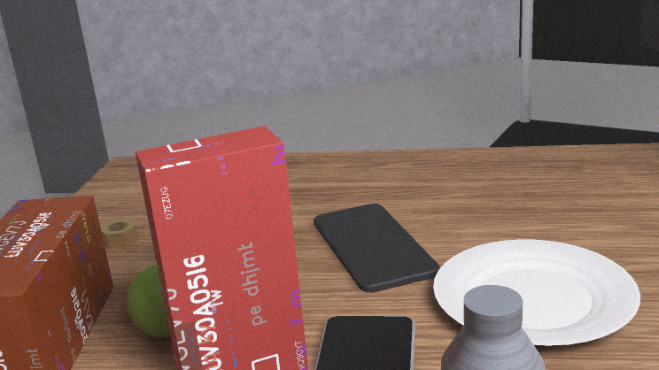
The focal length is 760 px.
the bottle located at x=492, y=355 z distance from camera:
384 mm.
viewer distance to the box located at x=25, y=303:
514 mm.
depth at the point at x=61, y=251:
581 mm.
